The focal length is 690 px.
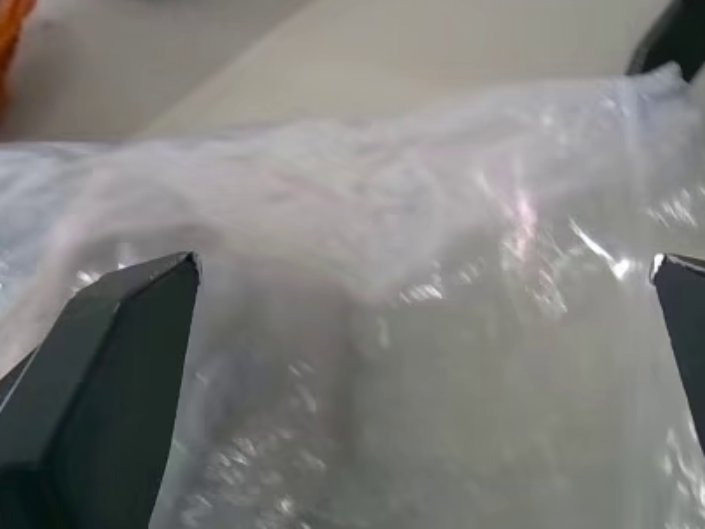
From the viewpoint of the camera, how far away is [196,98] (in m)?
0.351

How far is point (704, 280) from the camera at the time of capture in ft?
0.299

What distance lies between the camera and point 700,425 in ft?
0.297

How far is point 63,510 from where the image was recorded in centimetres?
6.3

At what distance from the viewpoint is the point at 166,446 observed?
8.7 centimetres

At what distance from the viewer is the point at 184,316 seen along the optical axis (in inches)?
3.82

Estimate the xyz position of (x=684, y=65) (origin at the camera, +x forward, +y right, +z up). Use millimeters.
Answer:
(246, 122, 73)

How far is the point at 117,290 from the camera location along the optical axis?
8.1 cm

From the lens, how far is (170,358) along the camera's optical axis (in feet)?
0.294

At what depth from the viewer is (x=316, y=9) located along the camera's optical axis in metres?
0.390
